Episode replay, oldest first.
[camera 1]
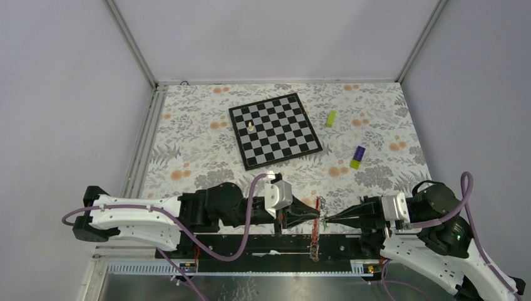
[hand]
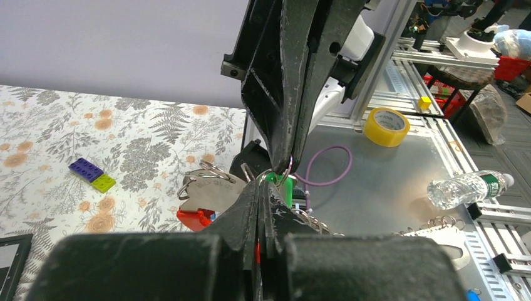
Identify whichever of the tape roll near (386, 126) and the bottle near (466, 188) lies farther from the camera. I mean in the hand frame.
The tape roll
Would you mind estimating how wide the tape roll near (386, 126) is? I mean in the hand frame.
10.3 cm
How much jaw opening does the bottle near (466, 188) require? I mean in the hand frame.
6.3 cm
